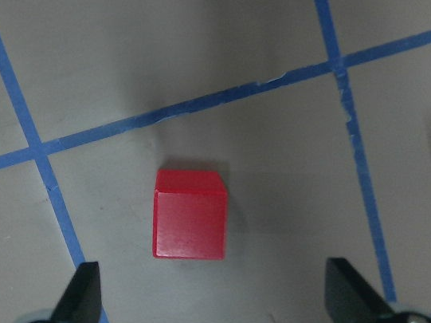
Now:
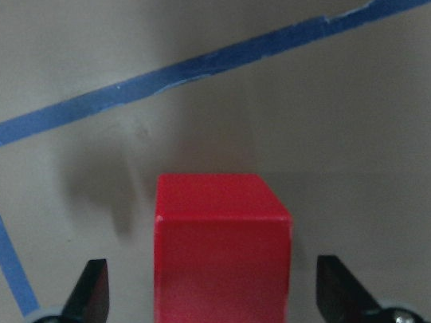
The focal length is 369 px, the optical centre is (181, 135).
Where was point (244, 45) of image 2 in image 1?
[209, 97]
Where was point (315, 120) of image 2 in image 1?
[251, 141]
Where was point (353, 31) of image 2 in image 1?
[273, 90]
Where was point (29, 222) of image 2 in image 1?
[78, 196]
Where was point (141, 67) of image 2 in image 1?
[149, 107]
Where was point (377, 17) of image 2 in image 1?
[288, 83]
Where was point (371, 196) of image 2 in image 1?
[285, 188]
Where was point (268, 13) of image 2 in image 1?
[223, 79]
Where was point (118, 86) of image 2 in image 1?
[135, 118]
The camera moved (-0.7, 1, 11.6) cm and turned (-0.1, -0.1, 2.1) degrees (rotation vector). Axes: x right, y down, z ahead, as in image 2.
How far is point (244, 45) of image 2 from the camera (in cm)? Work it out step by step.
Match in image 1: (209, 97)
Lens distortion: small
Corrected for the turn = (209, 97) rotated by (0.1, 0.1, -2.1) degrees = (208, 95)
Disparity in y = 95 - 45 = 50 px
Pixels from centre = 95 - 135 = -40 px
Depth = (focal length * move down - pixels from centre * move ahead) / disparity = (369 * 1 - (-40) * 11.6) / 50 = (369 - (-464)) / 50 = 833 / 50 = 16.7 cm
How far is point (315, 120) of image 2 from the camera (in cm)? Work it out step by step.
Match in image 1: (251, 141)
Lens distortion: small
Corrected for the turn = (251, 141) rotated by (0.1, 0.1, -2.1) degrees = (252, 138)
Disparity in x = 252 - 315 = -63 px
Pixels from centre = 252 - 181 = 71 px
Depth = (focal length * move right - pixels from centre * move ahead) / disparity = (369 * (-0.7) - 71 * 11.6) / (-63) = (-258.3 - 823.6) / (-63) = -1081.9 / (-63) = 17.2 cm
